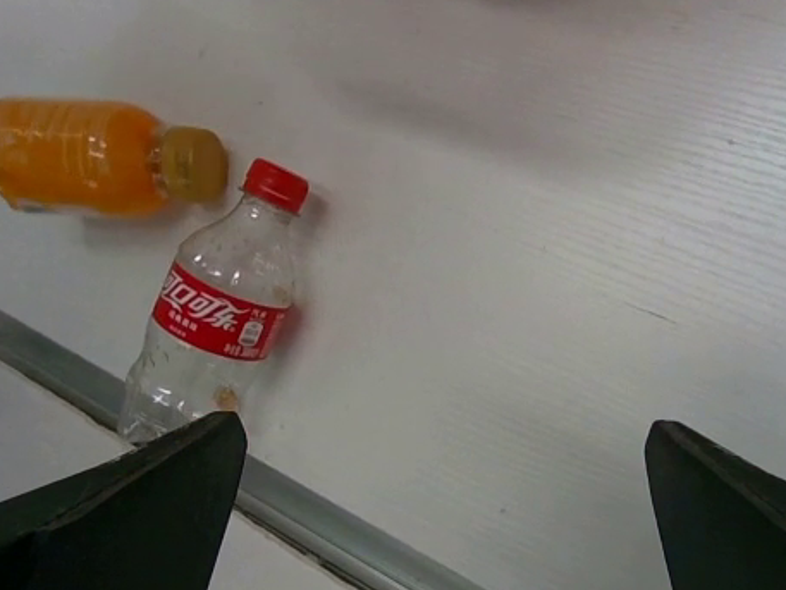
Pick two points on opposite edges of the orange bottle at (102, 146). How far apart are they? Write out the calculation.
True span ~ 5.9 cm
Opposite edges: (97, 213), (106, 102)
Span in pixels = sqrt((106 - 97)**2 + (213 - 102)**2) = 111 px
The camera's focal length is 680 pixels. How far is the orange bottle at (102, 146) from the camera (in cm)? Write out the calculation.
Depth = focal length * true span / span in pixels = 680 * 5.9 / 111 = 36.1 cm
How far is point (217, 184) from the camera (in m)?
0.38
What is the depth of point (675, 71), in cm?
29.9
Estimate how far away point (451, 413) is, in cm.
34.1
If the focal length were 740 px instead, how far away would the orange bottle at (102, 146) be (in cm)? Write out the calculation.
Depth = focal length * true span / span in pixels = 740 * 5.9 / 111 = 39.3 cm
